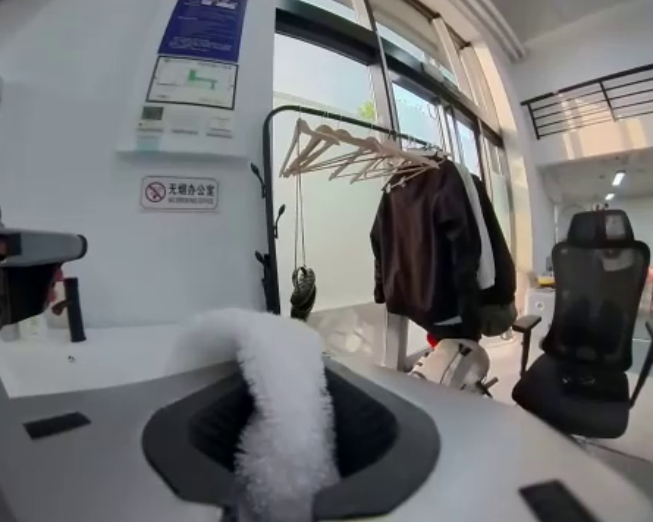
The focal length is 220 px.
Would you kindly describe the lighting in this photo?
The scene is brightly lit, with daylight coming through the tall windows.

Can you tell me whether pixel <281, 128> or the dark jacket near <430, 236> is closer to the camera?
It's pixel <281, 128>.

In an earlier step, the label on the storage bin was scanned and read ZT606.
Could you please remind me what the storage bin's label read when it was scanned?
The storage bin's label read ZT606.

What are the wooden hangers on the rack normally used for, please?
Hanging up clothes.

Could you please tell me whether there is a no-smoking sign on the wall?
Yes, there is.

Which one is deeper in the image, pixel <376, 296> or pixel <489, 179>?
Pixel <489, 179> is farther.

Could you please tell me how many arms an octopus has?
Eight arms.

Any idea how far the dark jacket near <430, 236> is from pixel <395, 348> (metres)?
Roughly 0.9 m.

